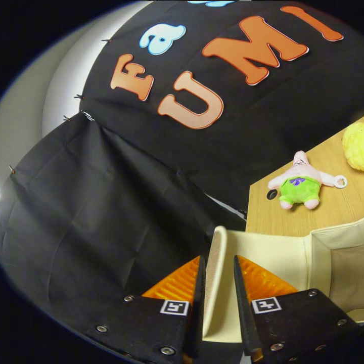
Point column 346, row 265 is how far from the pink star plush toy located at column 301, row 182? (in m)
0.299 metres
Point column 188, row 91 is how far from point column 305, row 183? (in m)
0.647 metres
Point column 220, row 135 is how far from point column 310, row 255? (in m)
0.707 metres
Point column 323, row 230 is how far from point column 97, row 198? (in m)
0.845 metres
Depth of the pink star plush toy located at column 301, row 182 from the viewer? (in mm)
Approximately 382 millimetres.
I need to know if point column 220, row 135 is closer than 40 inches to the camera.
Yes.
